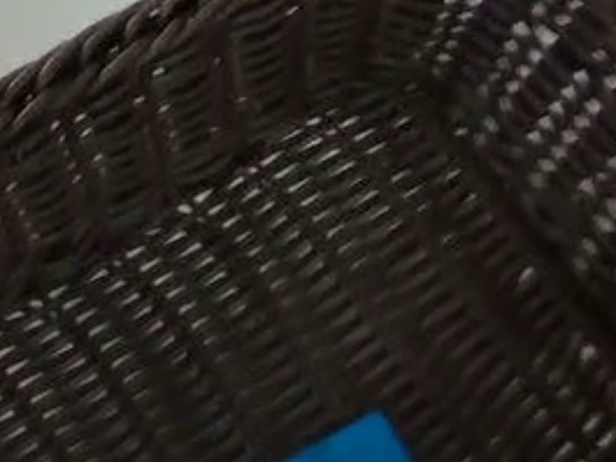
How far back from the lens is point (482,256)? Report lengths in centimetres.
44.1 centimetres

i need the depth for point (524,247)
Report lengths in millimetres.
440 millimetres

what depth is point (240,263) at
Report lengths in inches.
17.2 inches

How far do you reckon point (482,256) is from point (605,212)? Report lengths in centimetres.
4.3 centimetres

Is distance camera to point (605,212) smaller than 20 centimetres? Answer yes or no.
No

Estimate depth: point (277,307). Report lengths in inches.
17.0 inches

